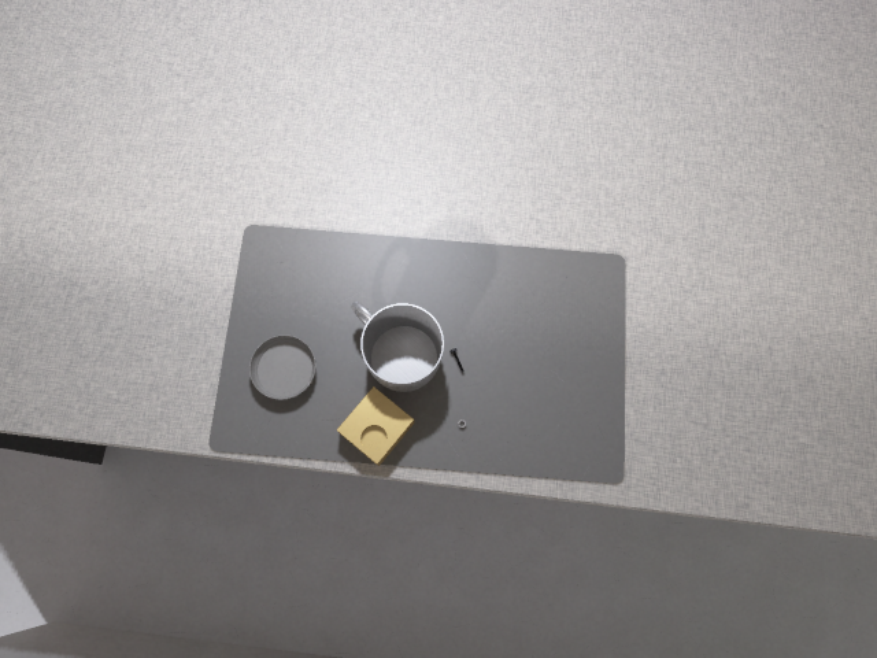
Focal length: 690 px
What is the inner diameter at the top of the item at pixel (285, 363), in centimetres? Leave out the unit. 8
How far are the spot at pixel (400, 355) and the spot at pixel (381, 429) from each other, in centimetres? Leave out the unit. 10
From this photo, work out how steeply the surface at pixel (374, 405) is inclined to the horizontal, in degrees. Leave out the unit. 0
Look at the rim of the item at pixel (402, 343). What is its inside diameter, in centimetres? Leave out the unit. 10
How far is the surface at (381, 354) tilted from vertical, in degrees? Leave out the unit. 90
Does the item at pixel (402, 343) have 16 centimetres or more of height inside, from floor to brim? no
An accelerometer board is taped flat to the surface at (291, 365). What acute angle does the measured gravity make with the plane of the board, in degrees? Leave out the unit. 90
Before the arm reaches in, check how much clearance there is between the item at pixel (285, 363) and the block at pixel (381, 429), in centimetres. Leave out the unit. 7
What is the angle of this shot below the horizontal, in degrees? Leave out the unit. 75
